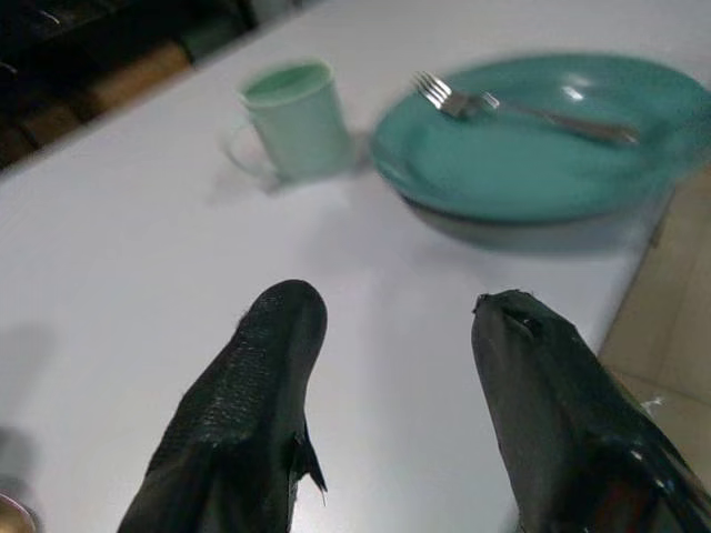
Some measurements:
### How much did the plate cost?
I can't tell what the plate cost from the photo.

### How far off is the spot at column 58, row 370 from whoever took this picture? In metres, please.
0.294 m

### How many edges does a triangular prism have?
A triangular prism has nine edges.

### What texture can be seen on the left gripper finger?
It has a fine, bumpy, grid-like texture on its dark surface.

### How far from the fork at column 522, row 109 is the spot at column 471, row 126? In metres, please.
0.042 m

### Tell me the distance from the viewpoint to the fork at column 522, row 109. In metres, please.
0.363 m

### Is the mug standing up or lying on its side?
Standing upright

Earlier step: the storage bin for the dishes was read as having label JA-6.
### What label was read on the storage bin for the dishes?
The label on the storage bin was JA-6.

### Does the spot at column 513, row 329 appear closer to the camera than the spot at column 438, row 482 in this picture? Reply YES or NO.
YES

